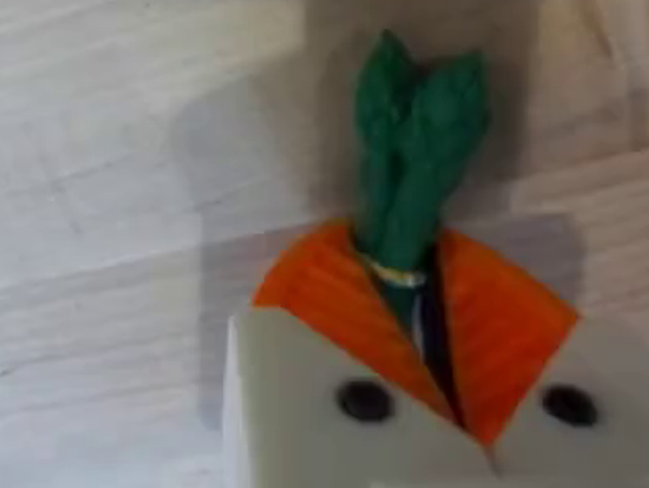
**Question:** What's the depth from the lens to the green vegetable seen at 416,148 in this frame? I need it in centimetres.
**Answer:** Somewhere near 19.8 centimetres.

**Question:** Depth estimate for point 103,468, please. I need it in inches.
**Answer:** 9.1 inches, roughly.

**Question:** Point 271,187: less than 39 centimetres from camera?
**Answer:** yes

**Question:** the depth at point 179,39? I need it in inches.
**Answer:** Looks like 7.5 inches.

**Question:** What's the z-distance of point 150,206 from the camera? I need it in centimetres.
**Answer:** Looks like 20.5 centimetres.

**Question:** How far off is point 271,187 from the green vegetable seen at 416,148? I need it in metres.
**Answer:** About 0.040 metres, straight-line.

